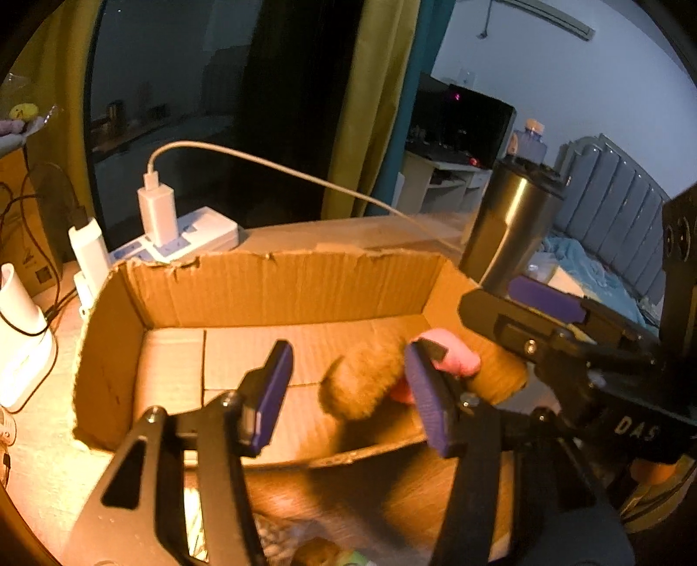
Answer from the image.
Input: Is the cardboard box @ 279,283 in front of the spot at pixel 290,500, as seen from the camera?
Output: Nope.
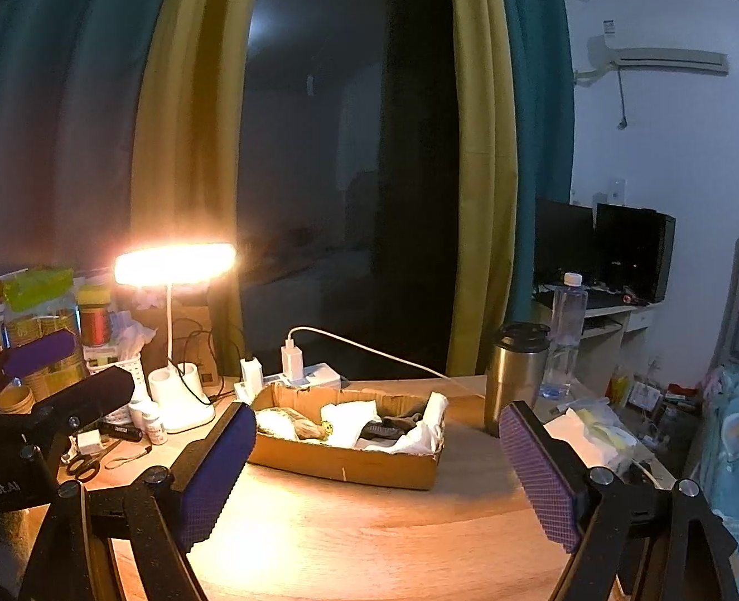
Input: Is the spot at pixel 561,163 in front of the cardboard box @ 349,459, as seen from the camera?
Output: Nope.
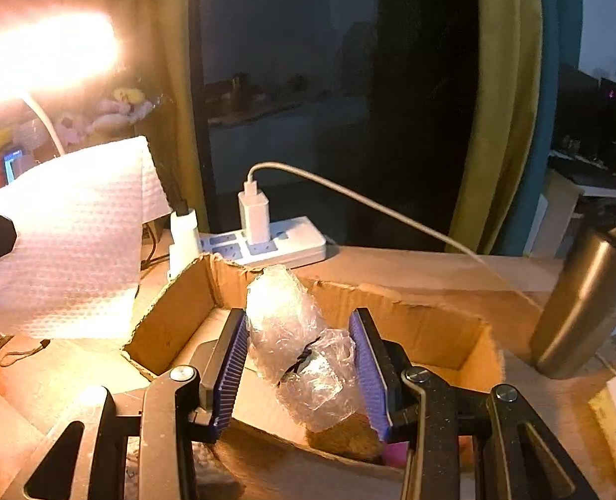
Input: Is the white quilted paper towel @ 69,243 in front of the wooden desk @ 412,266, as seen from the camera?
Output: Yep.
